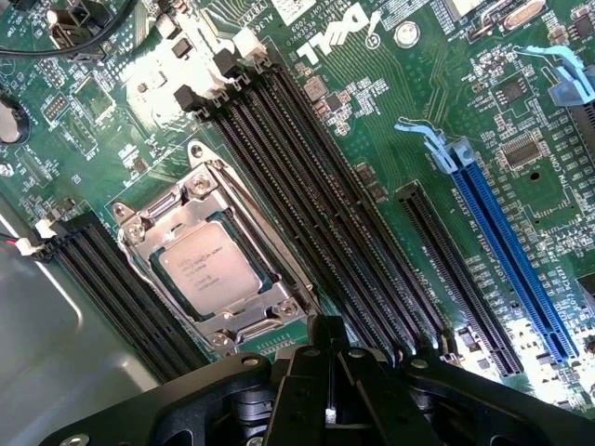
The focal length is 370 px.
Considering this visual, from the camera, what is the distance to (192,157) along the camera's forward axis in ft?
0.533

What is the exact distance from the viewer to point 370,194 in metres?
0.148

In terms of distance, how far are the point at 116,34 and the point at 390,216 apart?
13.6cm

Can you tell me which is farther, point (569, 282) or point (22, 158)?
point (22, 158)

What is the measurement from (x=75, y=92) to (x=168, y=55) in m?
0.053

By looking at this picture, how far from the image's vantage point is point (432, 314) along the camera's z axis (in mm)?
157

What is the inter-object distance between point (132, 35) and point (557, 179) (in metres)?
0.173

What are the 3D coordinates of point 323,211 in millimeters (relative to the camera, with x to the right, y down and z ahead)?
(11, -7, 154)

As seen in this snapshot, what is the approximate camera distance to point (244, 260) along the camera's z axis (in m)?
0.167

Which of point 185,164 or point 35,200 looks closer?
point 185,164

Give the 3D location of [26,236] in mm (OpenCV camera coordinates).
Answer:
(-138, 5, 185)

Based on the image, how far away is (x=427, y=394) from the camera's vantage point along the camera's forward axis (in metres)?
0.097

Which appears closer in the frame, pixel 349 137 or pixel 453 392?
pixel 453 392

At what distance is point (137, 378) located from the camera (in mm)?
224

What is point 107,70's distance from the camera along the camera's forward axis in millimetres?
158

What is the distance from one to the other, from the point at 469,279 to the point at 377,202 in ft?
0.155

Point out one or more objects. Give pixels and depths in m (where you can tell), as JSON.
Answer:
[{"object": "motherboard", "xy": [390, 129]}, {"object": "cpu", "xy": [211, 268], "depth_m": 0.173}]

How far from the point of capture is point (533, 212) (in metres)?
0.135
